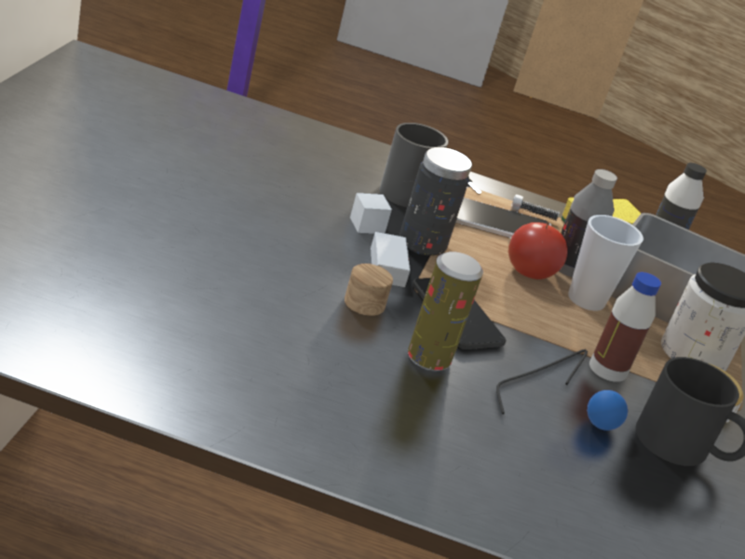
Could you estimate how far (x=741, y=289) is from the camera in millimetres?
1315

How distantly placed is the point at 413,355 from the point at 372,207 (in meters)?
0.287

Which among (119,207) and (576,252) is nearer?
(119,207)

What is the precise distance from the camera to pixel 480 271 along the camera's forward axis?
1.174 metres

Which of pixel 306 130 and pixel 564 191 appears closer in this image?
pixel 306 130

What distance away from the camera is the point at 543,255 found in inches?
55.71

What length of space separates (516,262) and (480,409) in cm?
30.5

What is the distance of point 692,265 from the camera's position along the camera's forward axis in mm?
1535

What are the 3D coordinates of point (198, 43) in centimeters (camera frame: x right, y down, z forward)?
(-64.5, -87.7, 399.0)

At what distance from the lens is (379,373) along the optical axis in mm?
1202

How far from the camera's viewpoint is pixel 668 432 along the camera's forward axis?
1.181 metres

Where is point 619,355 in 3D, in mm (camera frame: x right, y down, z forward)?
(294, 90, 1279)

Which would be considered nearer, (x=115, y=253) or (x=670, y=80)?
(x=115, y=253)

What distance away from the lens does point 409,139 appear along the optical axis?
1572mm

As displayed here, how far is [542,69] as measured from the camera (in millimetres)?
4288

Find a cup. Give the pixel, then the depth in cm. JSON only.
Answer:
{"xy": [602, 260], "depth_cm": 138.1}

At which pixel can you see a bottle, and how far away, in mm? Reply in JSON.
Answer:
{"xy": [626, 329], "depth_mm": 1261}

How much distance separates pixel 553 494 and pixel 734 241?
279.3cm

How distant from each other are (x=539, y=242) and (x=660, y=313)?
19.6 cm
